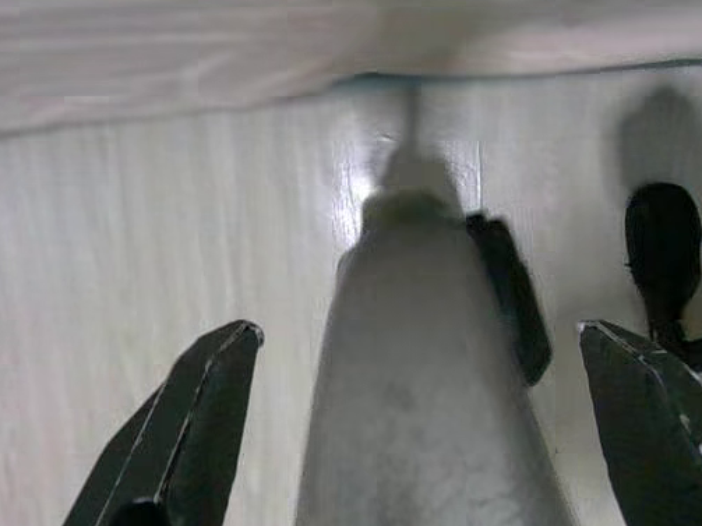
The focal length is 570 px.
**Question:** Tell me if pixel column 644, row 184 is beyond 0.2 m from the camera. (yes/no)
**Answer:** yes

**Question:** How much distance separates the camera from the pale floor @ column 99, row 281?
**Answer:** approximately 0.646 m

**Question:** Work out how far the pale floor @ column 99, row 281 is from pixel column 653, row 83.
**Answer:** approximately 0.636 m

**Question:** Could you estimate how far pixel column 99, row 328 is from the camera?
**Answer:** approximately 0.655 m

**Question:** How far apart are pixel column 274, row 251 and pixel column 99, row 328 in real space, point to point?
**Answer:** approximately 0.219 m

**Question:** Determine whether pixel column 653, row 83 is positioned farther from the camera than pixel column 69, row 525. (yes/no)
**Answer:** yes

